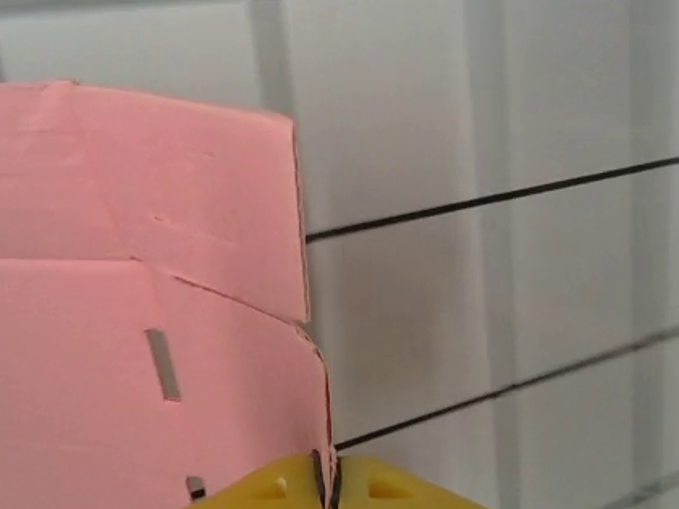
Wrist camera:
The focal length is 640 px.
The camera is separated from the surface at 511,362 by 326 millimetres.
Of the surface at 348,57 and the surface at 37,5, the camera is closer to the surface at 37,5.
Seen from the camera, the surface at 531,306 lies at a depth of 325 millimetres.
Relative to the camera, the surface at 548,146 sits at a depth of 310 millimetres.
